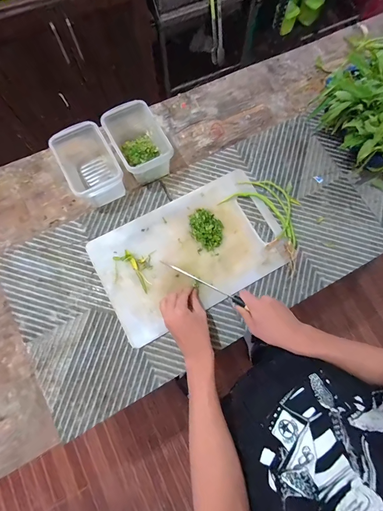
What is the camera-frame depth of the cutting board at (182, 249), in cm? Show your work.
Edges: (108, 298), (273, 215)
Physical size across the line of sight ≈ 40.2 cm
Size in the image = √((273 − 108)² + (298 − 215)²) = 185 px
Focal length ≈ 280 px
Distance = focal length × physical size ÷ size in the image = 280 × 40.2 ÷ 185 = 60.8 cm
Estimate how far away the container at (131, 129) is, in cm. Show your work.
Edges: (118, 105), (161, 178)
Physical size across the line of sight ≈ 18.7 cm
Size in the image = √((161 − 118)² + (178 − 105)²) = 85 px
Distance = focal length × physical size ÷ size in the image = 280 × 18.7 ÷ 85 = 61.6 cm
